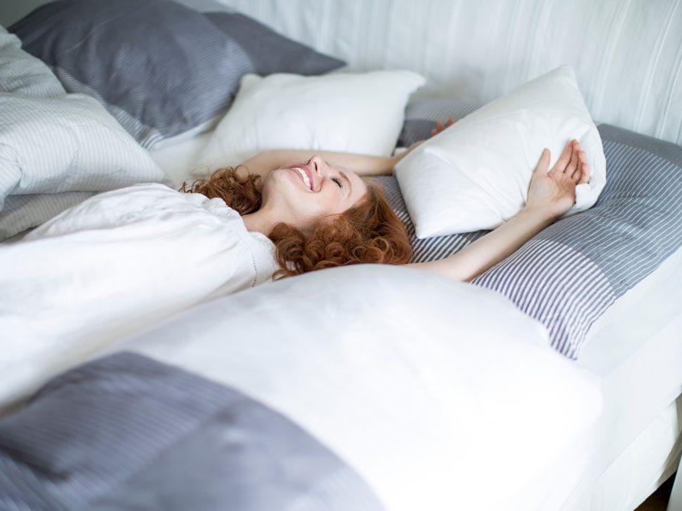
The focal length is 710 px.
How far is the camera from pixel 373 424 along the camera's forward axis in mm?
798

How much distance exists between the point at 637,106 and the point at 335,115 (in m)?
0.72

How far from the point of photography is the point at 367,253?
4.33 feet

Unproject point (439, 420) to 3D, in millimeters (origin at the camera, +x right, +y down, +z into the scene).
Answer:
(117, 196, 838)

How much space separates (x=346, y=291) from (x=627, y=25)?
42.7 inches

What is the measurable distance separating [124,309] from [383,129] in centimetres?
95

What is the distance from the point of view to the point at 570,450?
3.50 feet

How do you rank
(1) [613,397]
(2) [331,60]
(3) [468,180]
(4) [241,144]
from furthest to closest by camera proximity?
(2) [331,60]
(4) [241,144]
(3) [468,180]
(1) [613,397]

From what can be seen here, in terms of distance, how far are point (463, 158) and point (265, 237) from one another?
1.45 feet

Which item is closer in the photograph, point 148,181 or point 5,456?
point 5,456

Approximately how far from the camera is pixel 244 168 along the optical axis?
1.69 metres

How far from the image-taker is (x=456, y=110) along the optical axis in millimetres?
1760

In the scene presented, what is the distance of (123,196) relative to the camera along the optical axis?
1.24 metres

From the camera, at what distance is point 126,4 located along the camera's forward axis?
82.0 inches

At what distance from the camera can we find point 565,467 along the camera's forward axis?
1080mm

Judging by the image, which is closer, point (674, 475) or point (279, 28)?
point (674, 475)

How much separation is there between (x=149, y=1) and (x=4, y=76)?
1.82 feet

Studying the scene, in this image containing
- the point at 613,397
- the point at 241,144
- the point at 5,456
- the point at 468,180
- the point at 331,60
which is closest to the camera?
the point at 5,456

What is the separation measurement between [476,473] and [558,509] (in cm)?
39

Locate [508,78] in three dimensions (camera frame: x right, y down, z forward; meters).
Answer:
(0.44, -0.47, 1.86)

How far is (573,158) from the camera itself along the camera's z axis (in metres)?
1.44

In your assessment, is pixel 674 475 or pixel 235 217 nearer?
pixel 235 217

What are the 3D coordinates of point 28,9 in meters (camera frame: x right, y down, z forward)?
(-1.28, -1.01, 2.89)
